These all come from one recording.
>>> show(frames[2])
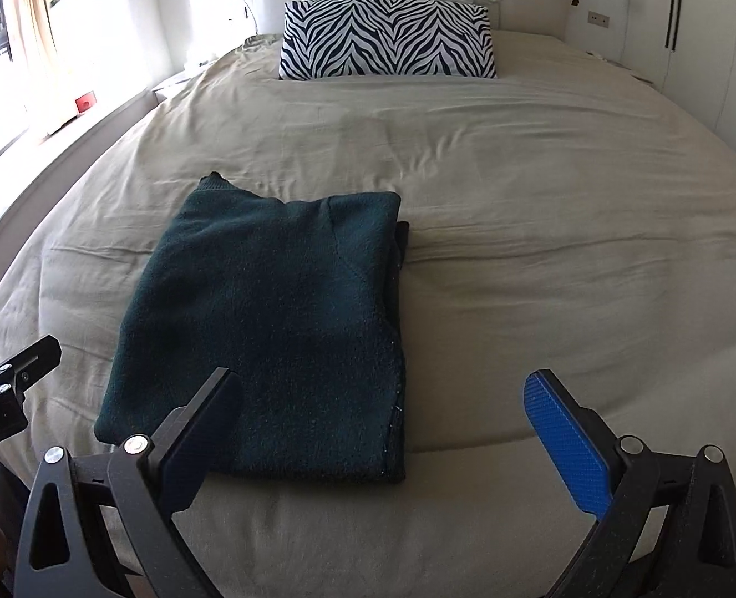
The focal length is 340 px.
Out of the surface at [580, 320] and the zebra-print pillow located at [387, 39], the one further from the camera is the zebra-print pillow located at [387, 39].
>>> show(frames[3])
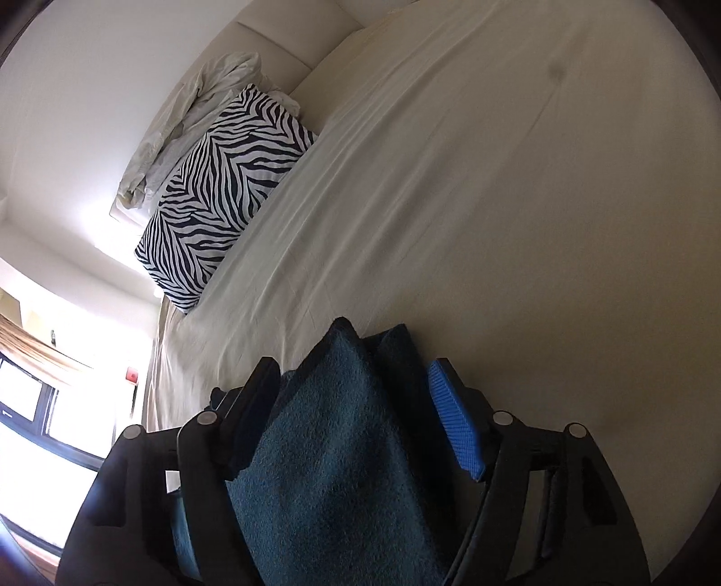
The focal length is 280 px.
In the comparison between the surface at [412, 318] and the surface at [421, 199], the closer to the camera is the surface at [412, 318].
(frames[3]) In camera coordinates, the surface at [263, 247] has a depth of 14.6 inches.
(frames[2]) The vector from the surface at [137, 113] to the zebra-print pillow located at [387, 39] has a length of 58.8 inches.
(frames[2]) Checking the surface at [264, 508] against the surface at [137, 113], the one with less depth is the surface at [264, 508].
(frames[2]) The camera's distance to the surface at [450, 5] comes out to 25.5 inches.
